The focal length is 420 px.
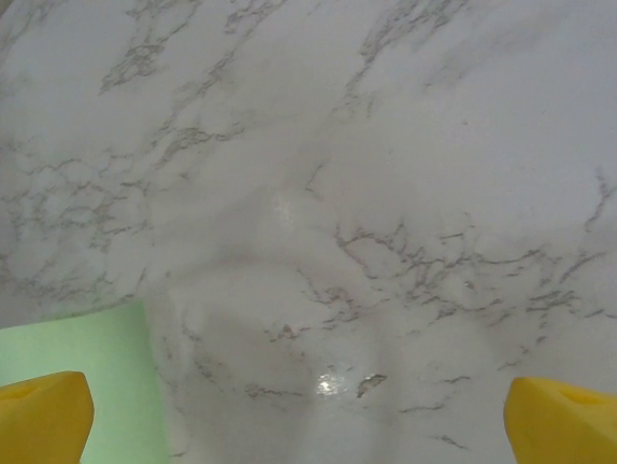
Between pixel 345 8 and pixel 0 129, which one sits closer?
pixel 345 8

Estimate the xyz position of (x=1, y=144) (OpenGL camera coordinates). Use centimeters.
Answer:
(-27.3, 7.7, -36.5)

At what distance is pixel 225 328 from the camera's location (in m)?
0.206

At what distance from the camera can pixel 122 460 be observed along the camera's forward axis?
22.0cm

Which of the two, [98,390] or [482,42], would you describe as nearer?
[482,42]

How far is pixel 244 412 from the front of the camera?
19.5 cm

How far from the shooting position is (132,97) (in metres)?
0.266

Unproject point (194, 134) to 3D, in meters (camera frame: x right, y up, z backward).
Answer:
(-0.063, 0.054, -0.232)

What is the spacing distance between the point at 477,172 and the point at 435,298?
0.156 ft

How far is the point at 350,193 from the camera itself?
0.584 feet

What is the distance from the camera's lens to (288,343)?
186 millimetres

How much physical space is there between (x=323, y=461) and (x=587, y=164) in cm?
14.6

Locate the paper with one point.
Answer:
(92, 370)

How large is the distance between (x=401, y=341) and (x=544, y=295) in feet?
0.168

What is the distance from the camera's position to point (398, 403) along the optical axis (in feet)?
0.519

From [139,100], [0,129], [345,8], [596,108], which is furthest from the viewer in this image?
[0,129]

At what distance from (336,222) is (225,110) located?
92mm

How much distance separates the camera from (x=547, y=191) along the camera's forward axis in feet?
0.460
